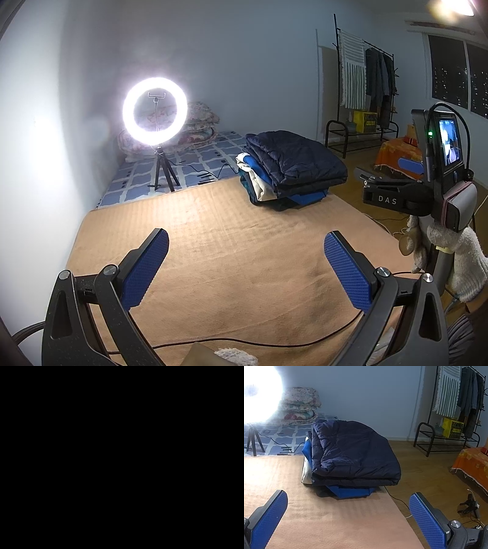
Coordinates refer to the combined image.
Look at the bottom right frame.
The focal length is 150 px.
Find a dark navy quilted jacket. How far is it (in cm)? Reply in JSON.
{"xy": [353, 454], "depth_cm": 45.4}
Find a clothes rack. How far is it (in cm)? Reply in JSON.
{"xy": [436, 374], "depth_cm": 148.2}
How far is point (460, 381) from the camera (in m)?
1.523
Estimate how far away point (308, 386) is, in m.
1.558
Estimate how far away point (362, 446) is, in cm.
50.4
